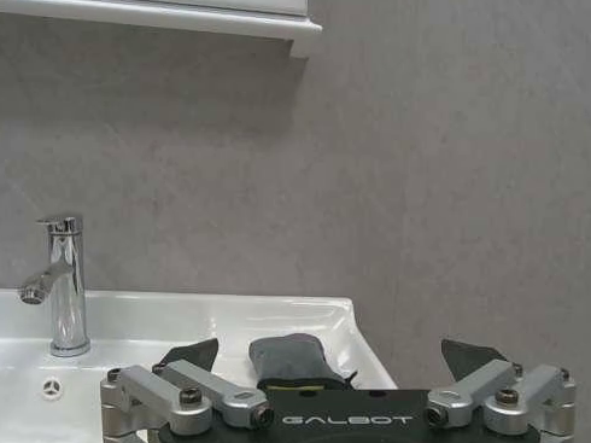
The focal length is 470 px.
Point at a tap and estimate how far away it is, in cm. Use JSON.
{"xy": [65, 279], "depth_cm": 61.0}
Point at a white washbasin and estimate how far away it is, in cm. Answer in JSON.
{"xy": [15, 426], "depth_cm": 58.0}
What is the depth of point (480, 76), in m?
0.734
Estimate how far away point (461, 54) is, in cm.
72.5
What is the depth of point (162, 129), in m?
0.685
